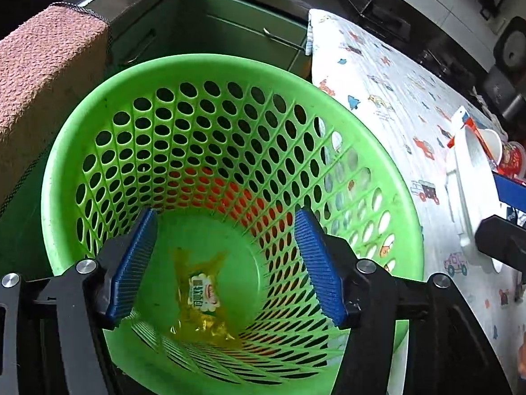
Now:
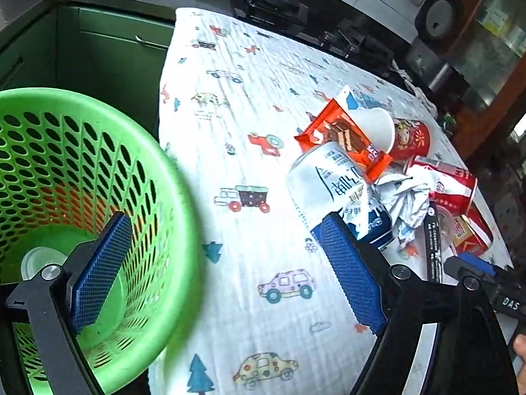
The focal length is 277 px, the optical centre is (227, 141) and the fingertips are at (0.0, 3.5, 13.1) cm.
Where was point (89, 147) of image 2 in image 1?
[290, 131]
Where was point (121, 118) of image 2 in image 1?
[339, 107]
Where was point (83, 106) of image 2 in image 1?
[298, 86]
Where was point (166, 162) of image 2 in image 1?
[384, 153]
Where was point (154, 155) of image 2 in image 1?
[373, 146]
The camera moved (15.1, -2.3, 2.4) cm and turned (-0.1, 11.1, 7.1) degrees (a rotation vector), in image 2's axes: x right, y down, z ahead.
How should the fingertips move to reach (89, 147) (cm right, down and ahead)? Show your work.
Same point in image 1: (290, 131)
Lens distortion: too large to triangulate
Depth ≈ 26.4 cm
Right of the camera ≈ -14.3 cm
Down from the camera ≈ 0.7 cm
Offset = (right, down, depth) - fingertips = (-14.3, 0.7, 26.4) - (0.0, 3.5, 13.1) = (-14.3, -2.8, 13.3) cm
Between the fingers? no
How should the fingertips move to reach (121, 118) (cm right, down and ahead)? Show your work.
Same point in image 1: (339, 107)
Lens distortion: too large to triangulate
Depth ≈ 24.2 cm
Right of the camera ≈ -9.7 cm
Down from the camera ≈ -2.1 cm
Offset = (right, down, depth) - fingertips = (-9.7, -2.1, 24.2) - (0.0, 3.5, 13.1) = (-9.7, -5.6, 11.1) cm
Between the fingers? no
